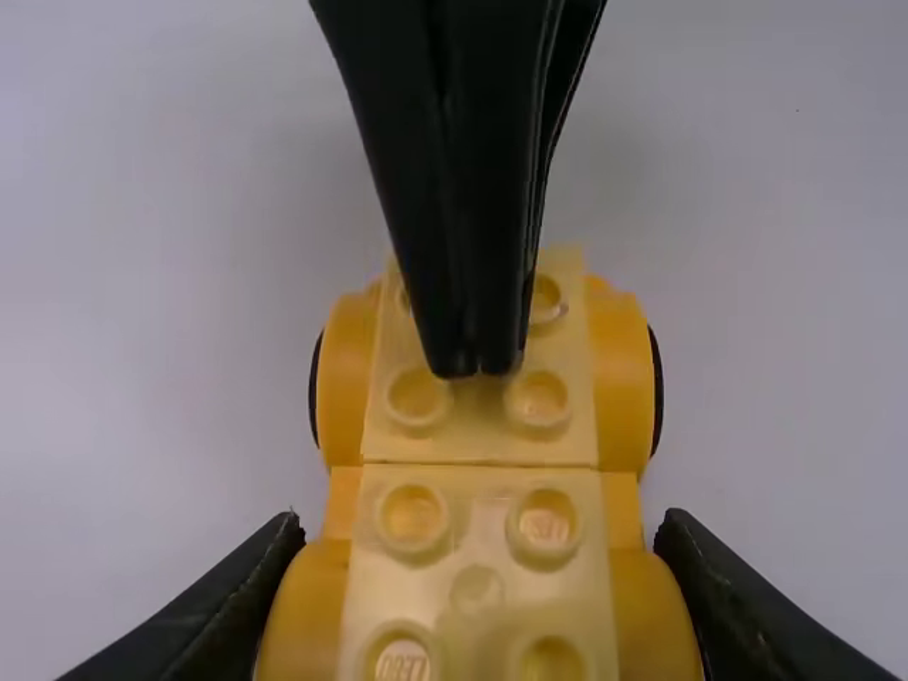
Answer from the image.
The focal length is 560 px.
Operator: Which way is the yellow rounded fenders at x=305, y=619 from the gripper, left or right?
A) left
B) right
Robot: A) left
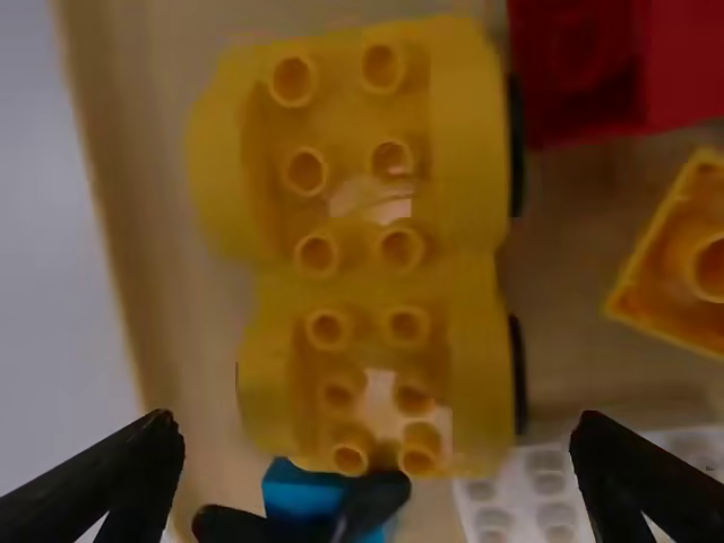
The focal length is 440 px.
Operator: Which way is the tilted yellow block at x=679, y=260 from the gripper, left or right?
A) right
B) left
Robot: A) right
